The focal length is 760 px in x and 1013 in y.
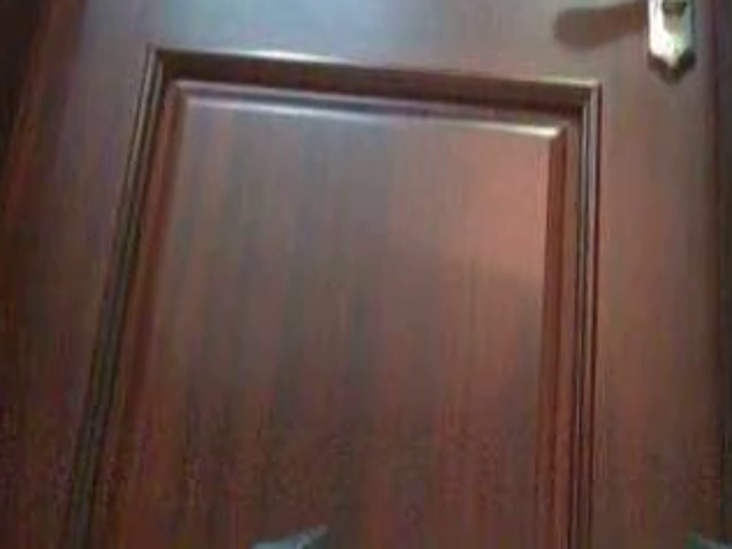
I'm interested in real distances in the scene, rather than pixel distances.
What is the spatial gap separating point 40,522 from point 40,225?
208 mm

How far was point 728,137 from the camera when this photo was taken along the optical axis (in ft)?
2.16

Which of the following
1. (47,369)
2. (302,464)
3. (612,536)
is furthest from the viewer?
(47,369)

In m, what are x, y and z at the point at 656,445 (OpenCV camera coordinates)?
(0.255, 0.112, 0.627)

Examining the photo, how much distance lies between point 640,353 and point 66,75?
0.59m

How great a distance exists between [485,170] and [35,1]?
0.46m

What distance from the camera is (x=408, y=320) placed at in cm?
69.0

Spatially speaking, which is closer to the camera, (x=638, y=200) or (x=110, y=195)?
(x=638, y=200)

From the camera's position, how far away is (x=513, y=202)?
70.8cm

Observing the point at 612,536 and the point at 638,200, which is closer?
the point at 612,536

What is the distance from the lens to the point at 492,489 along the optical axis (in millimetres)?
640

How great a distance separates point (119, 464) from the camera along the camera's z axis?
2.262 ft

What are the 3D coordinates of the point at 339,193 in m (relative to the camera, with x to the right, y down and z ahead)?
(-0.022, -0.058, 0.734)

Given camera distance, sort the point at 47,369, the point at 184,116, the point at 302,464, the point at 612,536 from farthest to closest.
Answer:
the point at 184,116
the point at 47,369
the point at 302,464
the point at 612,536

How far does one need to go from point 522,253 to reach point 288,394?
23.5 centimetres

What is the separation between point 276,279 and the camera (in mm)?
718

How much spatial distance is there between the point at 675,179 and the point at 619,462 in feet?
0.70

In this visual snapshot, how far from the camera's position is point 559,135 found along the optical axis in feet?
2.36

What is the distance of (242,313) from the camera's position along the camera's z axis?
71.3 centimetres

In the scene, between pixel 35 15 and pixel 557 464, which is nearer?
pixel 557 464

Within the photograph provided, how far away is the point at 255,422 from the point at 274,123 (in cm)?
22.3

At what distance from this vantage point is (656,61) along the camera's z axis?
723 millimetres

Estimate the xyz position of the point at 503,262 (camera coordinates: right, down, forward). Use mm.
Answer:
(130, -8, 693)
